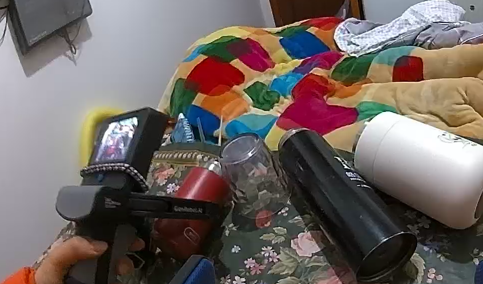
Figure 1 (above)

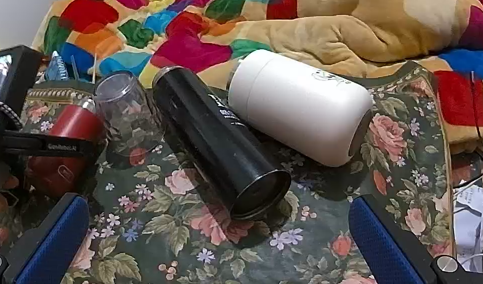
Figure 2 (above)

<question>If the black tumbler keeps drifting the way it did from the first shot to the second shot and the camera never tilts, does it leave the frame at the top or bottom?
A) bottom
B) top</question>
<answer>B) top</answer>
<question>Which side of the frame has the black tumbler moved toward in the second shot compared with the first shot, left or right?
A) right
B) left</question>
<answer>B) left</answer>
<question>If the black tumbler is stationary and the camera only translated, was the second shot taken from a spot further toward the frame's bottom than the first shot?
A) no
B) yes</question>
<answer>B) yes</answer>
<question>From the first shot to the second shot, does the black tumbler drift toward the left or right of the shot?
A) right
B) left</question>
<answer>B) left</answer>
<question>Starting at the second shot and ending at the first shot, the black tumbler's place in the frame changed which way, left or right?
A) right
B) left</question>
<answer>A) right</answer>
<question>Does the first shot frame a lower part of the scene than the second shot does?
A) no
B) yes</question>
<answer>A) no</answer>
